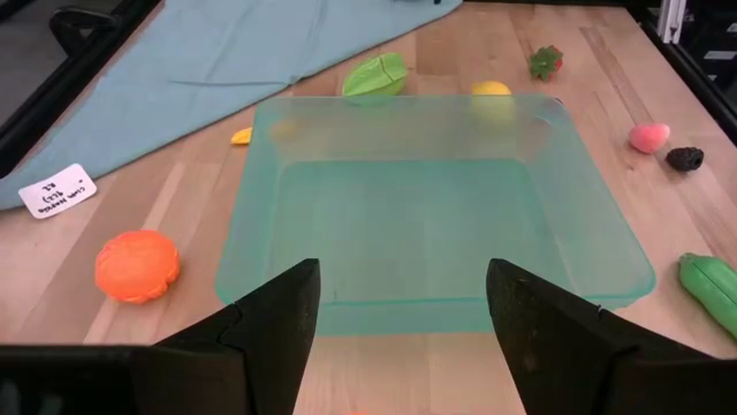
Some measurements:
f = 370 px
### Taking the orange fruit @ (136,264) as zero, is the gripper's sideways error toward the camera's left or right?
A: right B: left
A

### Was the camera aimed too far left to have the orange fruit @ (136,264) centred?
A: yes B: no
B

